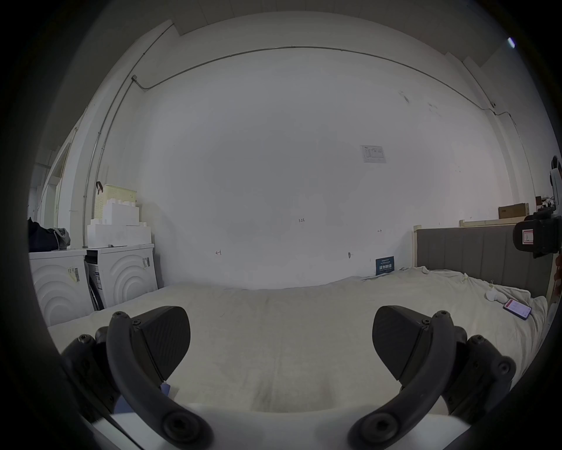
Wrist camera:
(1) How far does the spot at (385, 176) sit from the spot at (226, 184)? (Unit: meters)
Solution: 1.292 m.
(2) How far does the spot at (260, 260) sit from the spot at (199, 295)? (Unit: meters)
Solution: 0.497 m.
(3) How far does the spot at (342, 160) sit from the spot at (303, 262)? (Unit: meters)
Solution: 0.846 m.
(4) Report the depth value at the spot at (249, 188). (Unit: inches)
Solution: 48.2 in.
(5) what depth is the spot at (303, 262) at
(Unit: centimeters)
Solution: 117.1 cm.
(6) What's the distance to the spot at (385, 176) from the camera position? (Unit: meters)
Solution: 1.165 m.
